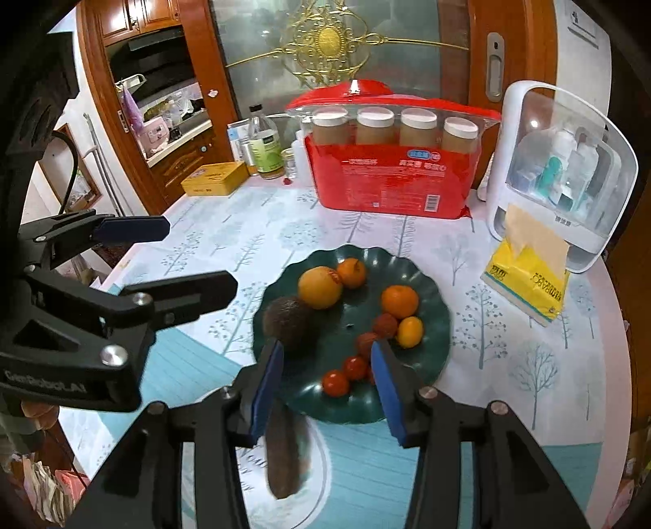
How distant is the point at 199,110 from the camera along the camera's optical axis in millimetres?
1333

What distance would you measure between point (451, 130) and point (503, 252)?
7.62 inches

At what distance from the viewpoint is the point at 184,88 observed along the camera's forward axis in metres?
1.390

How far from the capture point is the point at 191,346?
31.6cm

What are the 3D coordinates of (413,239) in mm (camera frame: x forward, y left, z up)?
(393, -146, 68)

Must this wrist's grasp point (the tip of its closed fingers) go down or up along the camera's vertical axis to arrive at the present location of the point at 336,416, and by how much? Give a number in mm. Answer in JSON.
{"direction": "down", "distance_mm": 102}

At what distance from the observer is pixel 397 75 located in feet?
1.262

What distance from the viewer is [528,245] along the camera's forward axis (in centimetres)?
25.7

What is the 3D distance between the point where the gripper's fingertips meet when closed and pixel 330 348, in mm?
166

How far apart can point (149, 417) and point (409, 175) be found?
0.412 m

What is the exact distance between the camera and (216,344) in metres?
0.316

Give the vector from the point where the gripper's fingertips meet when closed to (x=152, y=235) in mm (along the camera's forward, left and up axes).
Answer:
(13, 124, 68)

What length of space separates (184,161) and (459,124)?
1.541m

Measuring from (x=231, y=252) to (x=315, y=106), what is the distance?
0.947 ft

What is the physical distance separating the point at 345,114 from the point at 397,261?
0.234 m

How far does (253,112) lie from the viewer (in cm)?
45.9

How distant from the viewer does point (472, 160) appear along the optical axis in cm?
30.6

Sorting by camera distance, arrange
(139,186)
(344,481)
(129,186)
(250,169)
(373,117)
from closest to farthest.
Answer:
(344,481) → (373,117) → (250,169) → (139,186) → (129,186)

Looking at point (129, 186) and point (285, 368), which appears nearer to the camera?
point (285, 368)

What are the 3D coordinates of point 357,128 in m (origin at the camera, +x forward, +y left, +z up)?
(0.326, -0.047, 0.230)

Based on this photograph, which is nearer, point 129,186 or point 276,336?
point 276,336

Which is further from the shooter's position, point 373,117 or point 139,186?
point 139,186

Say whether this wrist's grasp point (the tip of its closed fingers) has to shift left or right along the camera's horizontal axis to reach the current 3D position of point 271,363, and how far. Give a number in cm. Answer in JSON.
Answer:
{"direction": "left", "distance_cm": 2.5}

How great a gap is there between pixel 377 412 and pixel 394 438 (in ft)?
0.132

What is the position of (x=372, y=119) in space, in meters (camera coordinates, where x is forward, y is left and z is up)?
(0.299, -0.066, 0.230)

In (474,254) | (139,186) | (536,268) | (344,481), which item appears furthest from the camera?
(139,186)

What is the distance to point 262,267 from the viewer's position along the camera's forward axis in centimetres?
39.5
